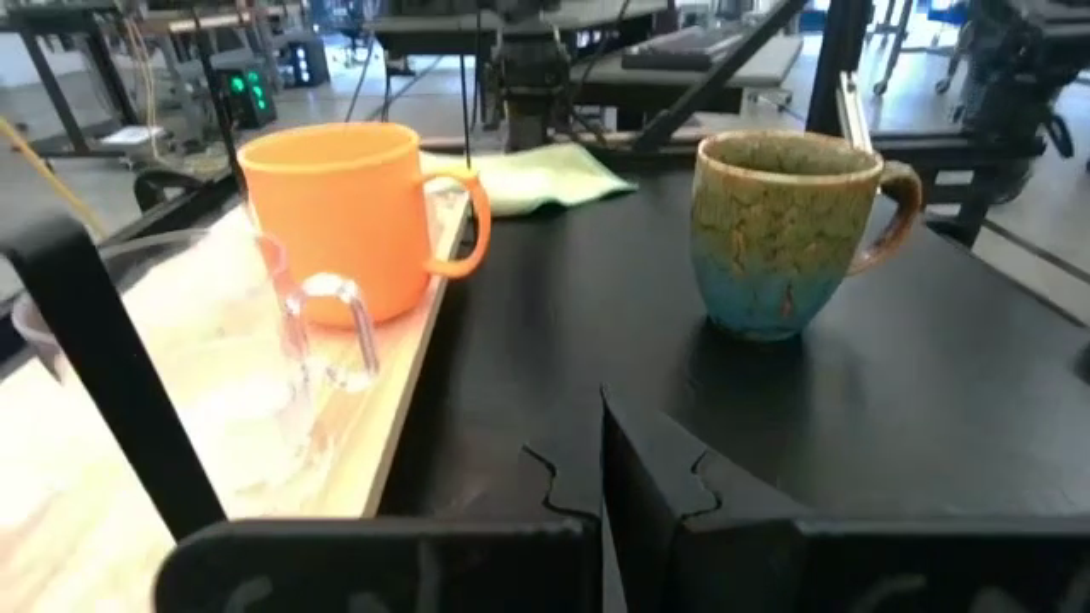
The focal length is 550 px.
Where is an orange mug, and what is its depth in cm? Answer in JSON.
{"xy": [334, 177], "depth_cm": 24.2}
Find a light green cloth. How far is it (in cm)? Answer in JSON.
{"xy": [554, 172], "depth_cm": 58.6}
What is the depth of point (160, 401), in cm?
8.7
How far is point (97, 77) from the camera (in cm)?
342.7
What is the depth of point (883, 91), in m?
3.39
